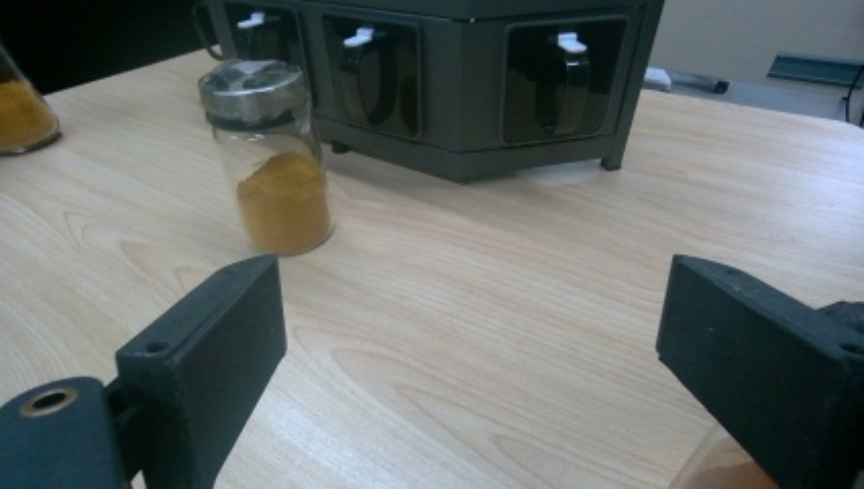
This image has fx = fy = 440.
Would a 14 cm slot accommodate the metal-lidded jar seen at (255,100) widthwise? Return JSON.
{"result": true}
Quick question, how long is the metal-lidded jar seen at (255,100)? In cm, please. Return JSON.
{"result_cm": 11.5}
